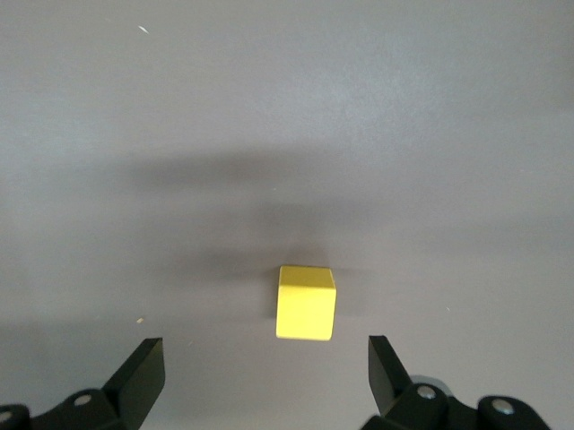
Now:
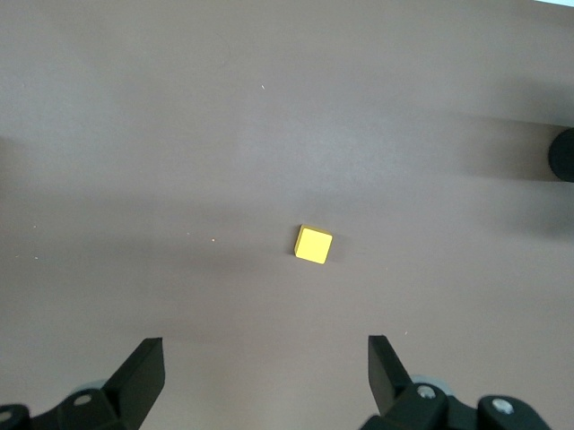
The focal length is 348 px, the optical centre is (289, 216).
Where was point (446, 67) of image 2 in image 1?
out of view
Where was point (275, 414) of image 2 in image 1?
out of view
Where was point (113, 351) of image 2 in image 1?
out of view
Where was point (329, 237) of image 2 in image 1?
[331, 293]
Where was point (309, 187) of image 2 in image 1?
[278, 199]
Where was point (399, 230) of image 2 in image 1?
[459, 240]
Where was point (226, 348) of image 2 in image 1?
out of view
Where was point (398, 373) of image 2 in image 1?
on the gripper
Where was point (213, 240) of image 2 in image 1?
[140, 319]
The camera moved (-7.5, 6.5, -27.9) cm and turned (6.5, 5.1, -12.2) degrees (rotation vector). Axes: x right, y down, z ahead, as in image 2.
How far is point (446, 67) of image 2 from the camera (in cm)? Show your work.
Same point in image 1: out of view, so can't triangulate
Depth ≈ 57.9 cm
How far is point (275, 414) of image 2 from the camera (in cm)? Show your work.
Same point in image 1: out of view, so can't triangulate
Depth ≈ 65.2 cm
